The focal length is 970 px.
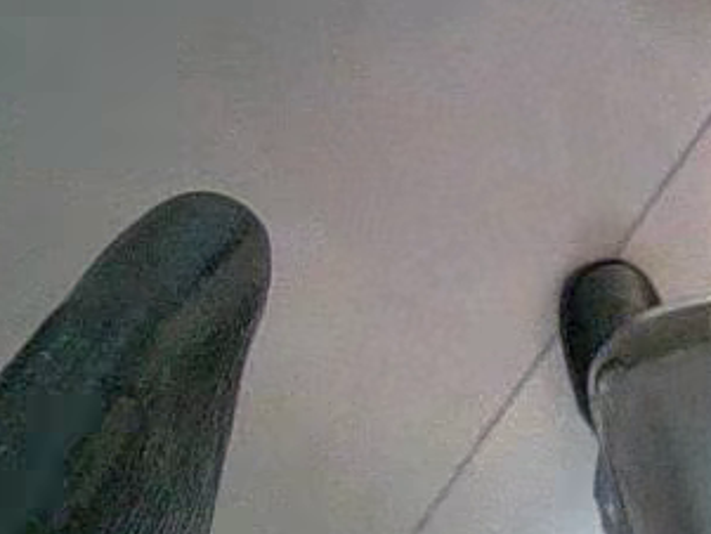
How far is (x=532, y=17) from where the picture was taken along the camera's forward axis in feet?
1.927

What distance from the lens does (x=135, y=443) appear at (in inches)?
2.71

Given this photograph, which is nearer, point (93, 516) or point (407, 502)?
point (93, 516)

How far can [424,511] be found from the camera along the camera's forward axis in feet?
2.100

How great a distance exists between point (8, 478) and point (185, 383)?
0.017 m

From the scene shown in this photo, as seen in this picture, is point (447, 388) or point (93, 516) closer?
point (93, 516)

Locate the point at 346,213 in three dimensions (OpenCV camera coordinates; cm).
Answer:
(-0.5, -3.5, 62.6)

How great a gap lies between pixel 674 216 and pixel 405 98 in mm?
186

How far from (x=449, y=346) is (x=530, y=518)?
0.406 feet

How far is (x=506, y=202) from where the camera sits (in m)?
0.604

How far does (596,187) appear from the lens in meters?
0.592

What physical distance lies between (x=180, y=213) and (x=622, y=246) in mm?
530

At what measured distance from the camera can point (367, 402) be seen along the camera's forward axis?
2.093 ft

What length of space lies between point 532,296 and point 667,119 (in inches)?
5.53

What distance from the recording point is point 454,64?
599 mm

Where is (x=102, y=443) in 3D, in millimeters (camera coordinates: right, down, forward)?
(-16, 11, 67)

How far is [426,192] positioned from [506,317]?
0.095m

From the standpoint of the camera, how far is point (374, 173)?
0.619 metres

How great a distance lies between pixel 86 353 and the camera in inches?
2.91

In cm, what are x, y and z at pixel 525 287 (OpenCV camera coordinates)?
(10.8, 1.3, 60.8)
